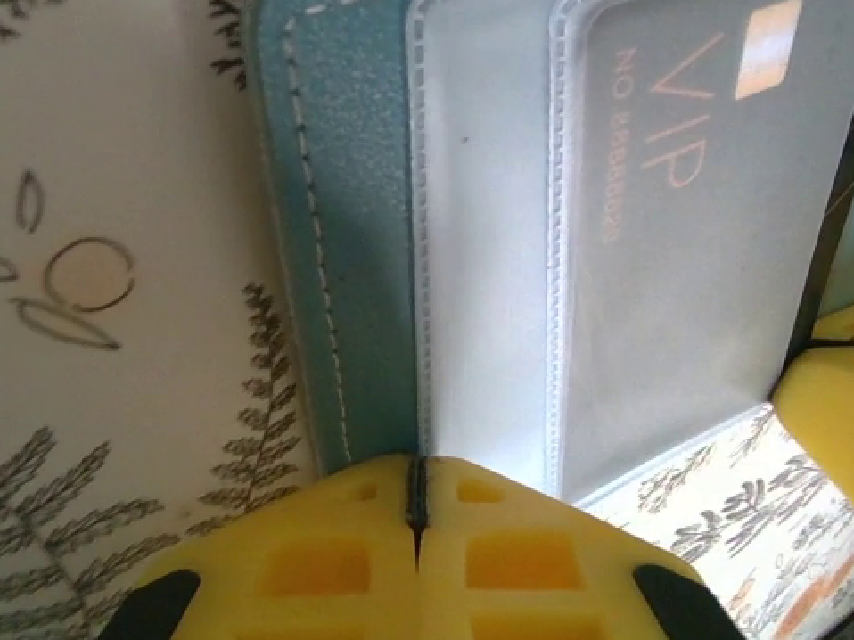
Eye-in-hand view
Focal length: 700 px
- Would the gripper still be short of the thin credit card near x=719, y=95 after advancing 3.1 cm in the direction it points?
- no
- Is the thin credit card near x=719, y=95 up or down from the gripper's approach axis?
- up
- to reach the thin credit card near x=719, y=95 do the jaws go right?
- yes
